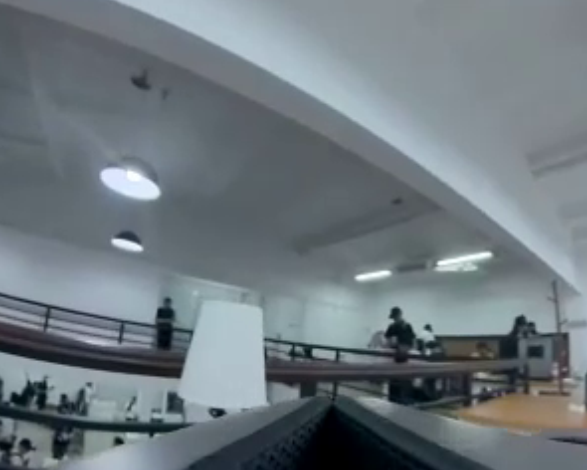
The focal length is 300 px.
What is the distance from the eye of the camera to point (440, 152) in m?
1.871

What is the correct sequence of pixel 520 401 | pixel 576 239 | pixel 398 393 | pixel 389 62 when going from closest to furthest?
pixel 520 401 < pixel 389 62 < pixel 398 393 < pixel 576 239

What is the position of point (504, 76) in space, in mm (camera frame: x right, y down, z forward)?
(2018, -1589, 2355)

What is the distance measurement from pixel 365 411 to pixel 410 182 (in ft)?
6.370

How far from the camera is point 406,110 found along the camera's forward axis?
1.777m

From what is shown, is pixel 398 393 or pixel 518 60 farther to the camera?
pixel 398 393

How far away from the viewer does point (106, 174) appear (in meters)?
2.221

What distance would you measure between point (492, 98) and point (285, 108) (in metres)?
2.571

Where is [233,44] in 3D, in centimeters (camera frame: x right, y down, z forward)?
(-25.6, -78.4, 113.5)

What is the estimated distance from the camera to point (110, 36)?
3.394ft

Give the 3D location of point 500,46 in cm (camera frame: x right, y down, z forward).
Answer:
(181.6, -173.9, 211.1)

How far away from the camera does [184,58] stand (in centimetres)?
114.9

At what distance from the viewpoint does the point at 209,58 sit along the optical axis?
1.149m

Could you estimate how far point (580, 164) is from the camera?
273.9 cm

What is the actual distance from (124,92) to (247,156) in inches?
58.11

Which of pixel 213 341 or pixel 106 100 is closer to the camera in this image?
pixel 213 341

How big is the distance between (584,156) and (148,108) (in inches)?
196.54

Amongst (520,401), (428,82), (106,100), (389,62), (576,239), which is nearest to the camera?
(520,401)

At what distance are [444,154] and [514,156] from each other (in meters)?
1.957

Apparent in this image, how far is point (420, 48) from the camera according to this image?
2172mm

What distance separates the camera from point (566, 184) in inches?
128.04

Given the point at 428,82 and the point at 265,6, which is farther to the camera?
the point at 428,82

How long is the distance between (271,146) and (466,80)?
7.018ft
